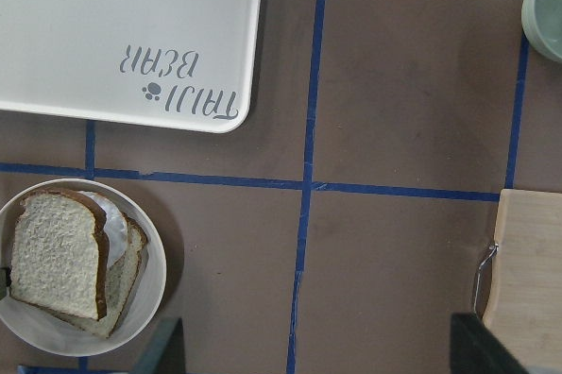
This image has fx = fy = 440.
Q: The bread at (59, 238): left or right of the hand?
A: left
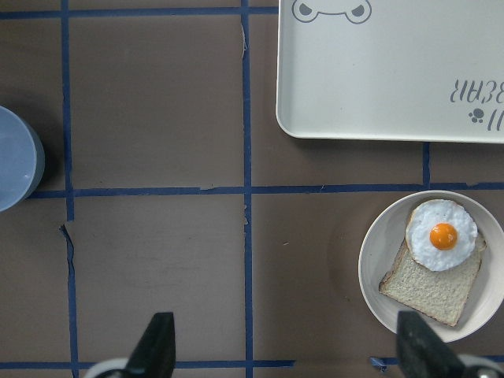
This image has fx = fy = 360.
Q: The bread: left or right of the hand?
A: right
